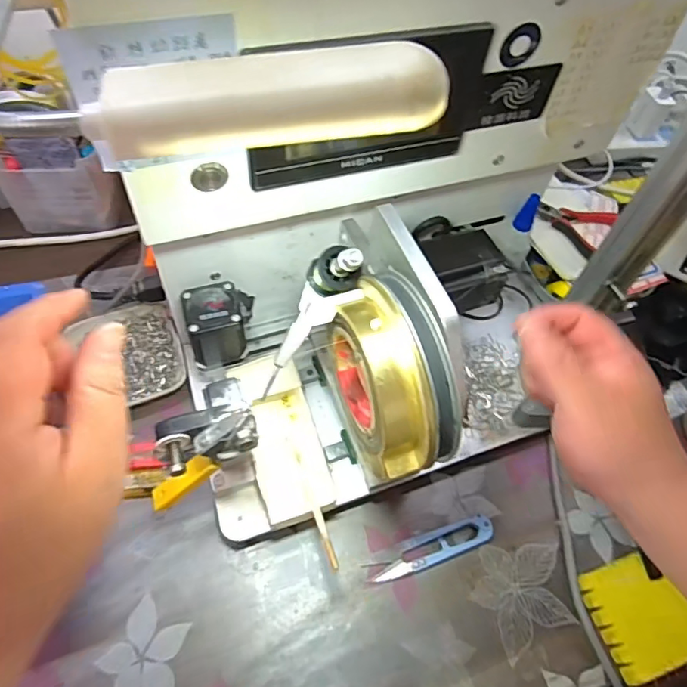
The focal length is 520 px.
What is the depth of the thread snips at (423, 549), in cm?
39.9
